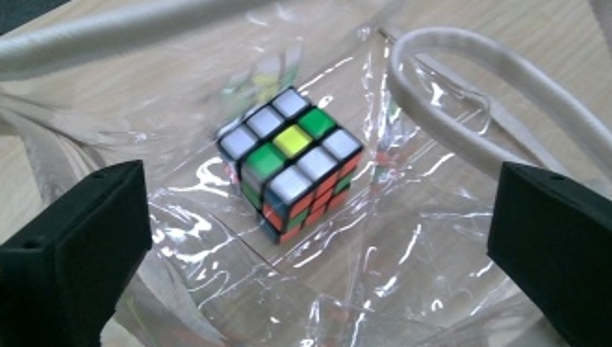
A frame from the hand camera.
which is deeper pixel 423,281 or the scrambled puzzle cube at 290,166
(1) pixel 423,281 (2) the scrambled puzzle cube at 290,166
(1) pixel 423,281
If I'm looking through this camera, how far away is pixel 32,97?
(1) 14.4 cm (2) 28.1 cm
(2) 28.1 cm
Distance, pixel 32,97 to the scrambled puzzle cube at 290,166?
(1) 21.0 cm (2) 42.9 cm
(1) 21.0 cm
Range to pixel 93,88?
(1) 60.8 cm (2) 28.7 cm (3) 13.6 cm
(2) 28.7 cm
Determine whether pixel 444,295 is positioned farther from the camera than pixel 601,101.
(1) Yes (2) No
(2) No
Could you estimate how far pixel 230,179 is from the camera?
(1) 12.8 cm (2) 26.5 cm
(2) 26.5 cm
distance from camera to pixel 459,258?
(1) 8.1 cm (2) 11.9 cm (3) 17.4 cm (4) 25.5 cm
(4) 25.5 cm
